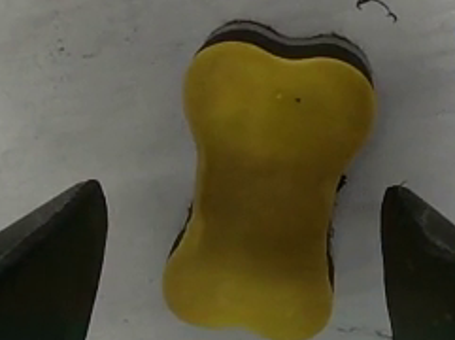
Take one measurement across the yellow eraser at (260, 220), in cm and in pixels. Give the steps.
Actual span ≈ 6.8 cm
Endpoints: (244, 327), (289, 37)
Span in the image = √((289 − 244)² + (327 − 37)²) = 293 px
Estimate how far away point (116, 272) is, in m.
0.19
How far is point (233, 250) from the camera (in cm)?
16.6
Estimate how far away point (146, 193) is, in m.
0.18
